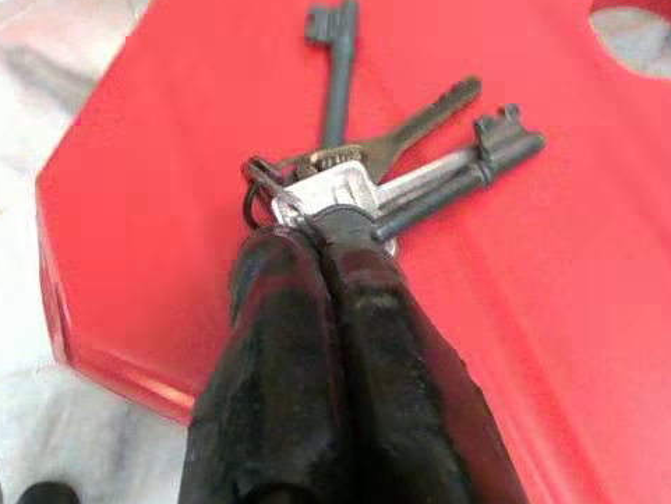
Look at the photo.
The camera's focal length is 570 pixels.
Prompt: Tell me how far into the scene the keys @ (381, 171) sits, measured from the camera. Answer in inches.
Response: Roughly 5.2 in

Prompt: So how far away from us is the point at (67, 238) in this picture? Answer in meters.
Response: Roughly 0.145 m

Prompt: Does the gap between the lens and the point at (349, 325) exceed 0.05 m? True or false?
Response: True

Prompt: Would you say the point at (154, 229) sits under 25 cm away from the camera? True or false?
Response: True

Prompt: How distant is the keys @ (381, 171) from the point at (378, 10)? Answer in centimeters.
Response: Roughly 5.5 cm

